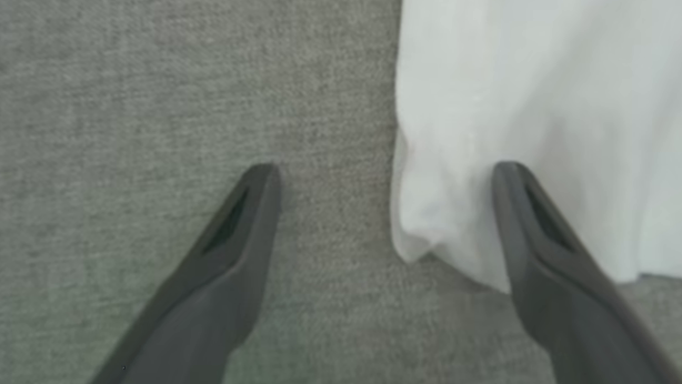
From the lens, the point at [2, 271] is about 10.5 cm away.
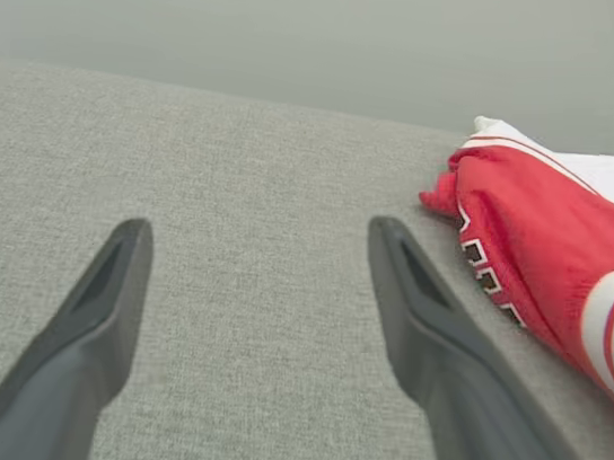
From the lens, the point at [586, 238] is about 29.3 cm away.
